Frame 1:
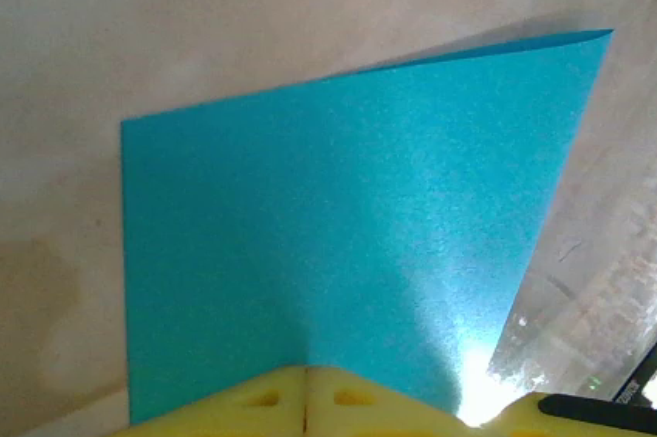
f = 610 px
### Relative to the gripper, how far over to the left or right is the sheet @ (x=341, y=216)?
Right by 0.2 in

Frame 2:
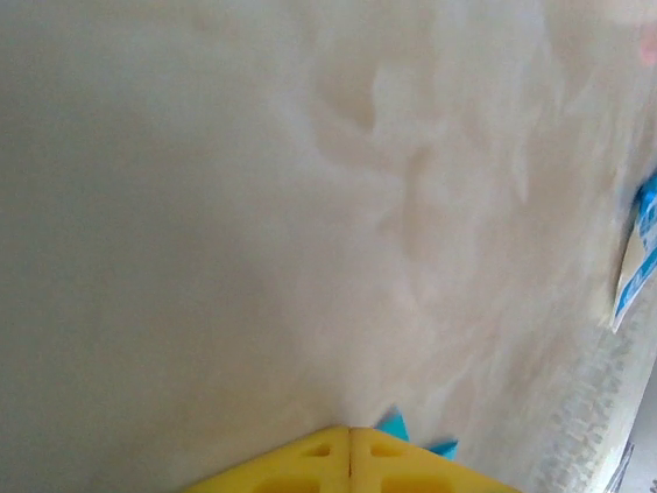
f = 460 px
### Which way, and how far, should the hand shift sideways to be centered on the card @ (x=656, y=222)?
Right by 6.7 in

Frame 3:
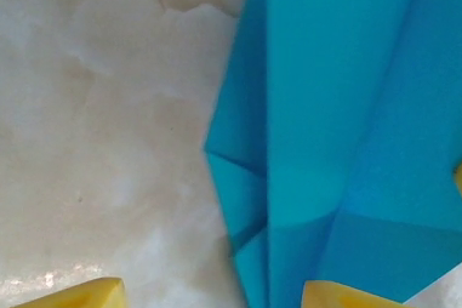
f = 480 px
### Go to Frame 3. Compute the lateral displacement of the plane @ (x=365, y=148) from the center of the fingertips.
Right by 2.3 in

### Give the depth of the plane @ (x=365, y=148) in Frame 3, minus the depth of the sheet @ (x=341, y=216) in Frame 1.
4.1 in

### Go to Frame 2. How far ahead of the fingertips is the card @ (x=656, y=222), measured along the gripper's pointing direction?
6.8 in

